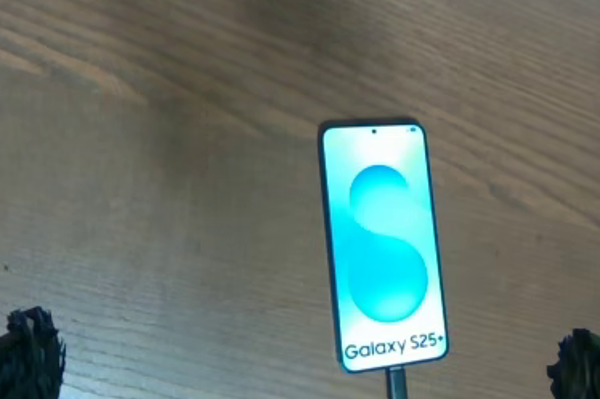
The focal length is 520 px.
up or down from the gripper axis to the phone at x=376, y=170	Down.
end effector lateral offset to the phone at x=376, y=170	Right 1.8 inches.
